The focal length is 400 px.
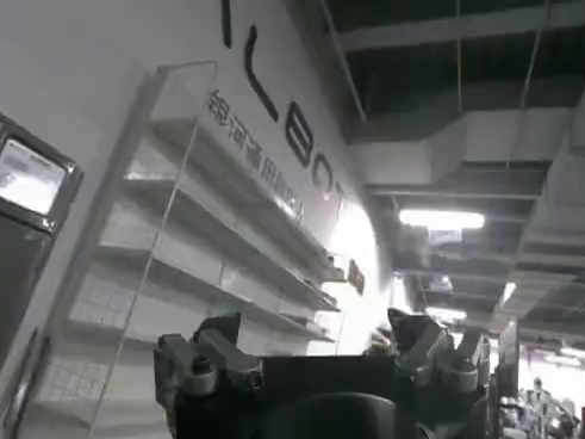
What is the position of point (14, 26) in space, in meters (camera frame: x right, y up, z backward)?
(-1.047, 0.725, -1.508)

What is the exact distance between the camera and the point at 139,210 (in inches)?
76.93

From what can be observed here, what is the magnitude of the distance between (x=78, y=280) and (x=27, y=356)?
339 mm

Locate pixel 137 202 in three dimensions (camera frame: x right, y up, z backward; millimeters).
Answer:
(-750, 83, -1926)

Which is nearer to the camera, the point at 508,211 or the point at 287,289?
the point at 287,289

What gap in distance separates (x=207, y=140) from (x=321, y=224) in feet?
8.612

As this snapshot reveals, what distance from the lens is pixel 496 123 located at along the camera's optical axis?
467.1cm

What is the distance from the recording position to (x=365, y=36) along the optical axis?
423.2 centimetres

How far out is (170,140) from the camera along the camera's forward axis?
206.8 cm

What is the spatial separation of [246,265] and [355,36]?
112.17 inches

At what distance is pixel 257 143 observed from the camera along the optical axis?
3.199 meters

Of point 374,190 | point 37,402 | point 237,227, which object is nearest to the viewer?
point 37,402

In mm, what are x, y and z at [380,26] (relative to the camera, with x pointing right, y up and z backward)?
(905, 1971, -4049)

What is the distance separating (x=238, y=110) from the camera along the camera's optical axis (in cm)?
292.6

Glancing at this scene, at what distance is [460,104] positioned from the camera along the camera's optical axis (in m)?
4.794

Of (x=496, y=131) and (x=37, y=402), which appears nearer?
(x=37, y=402)

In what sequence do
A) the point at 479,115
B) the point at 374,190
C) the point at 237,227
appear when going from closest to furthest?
the point at 237,227
the point at 479,115
the point at 374,190

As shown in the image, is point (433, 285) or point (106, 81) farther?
point (433, 285)

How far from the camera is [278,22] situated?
3.469 metres

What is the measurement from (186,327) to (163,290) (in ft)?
1.025

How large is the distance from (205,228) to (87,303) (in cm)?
79.0

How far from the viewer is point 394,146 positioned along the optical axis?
16.818 ft

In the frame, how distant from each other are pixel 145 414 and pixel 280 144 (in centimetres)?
233.7
